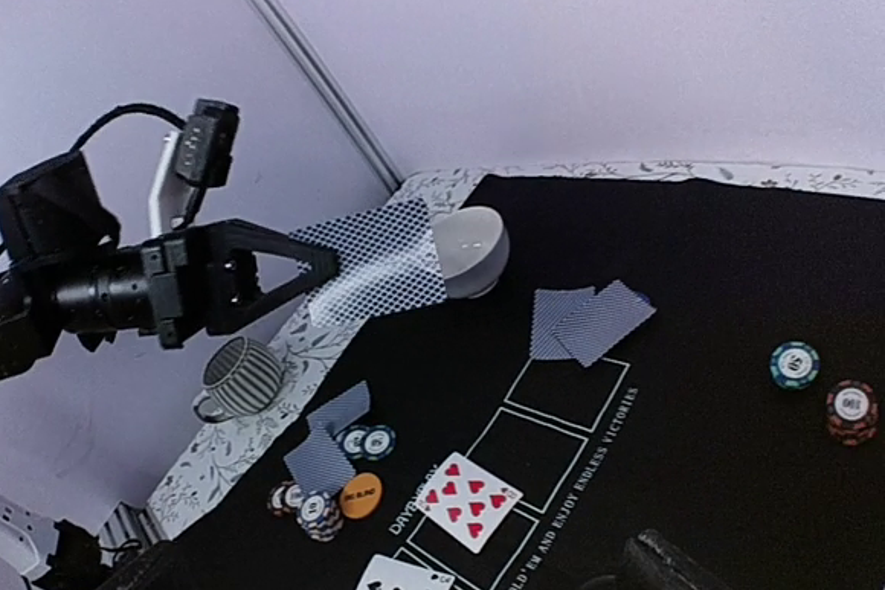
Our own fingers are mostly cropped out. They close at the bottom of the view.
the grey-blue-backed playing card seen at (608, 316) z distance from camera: 17.9 inches.
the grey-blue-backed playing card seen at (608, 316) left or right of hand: Right.
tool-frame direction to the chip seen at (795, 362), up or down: Down.
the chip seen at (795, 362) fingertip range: 14.4 inches.
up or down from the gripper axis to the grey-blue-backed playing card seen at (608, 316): Down.
